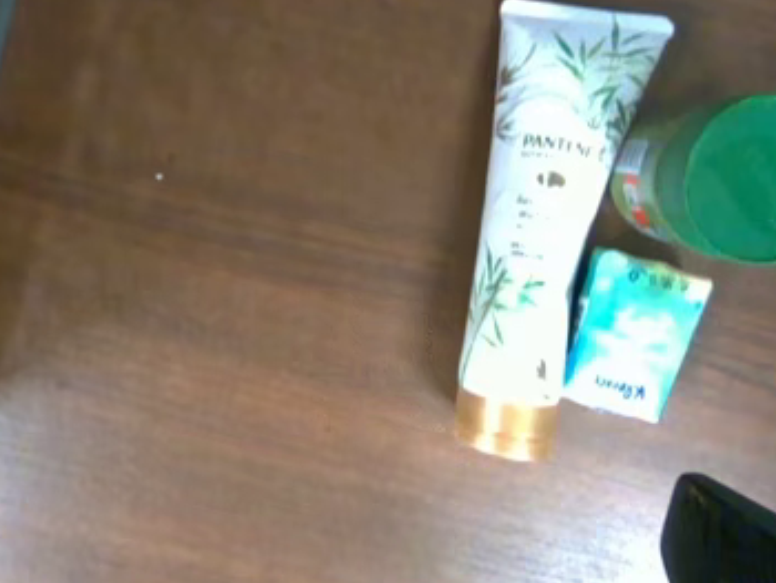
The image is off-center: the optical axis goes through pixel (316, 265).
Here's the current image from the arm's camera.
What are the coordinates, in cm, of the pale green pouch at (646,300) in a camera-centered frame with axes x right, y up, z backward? (15.5, -1.6, -33.5)
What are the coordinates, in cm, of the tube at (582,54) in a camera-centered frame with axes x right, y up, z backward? (12.1, 9.6, -32.6)
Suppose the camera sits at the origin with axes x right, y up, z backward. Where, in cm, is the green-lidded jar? (16.1, 3.1, -27.4)
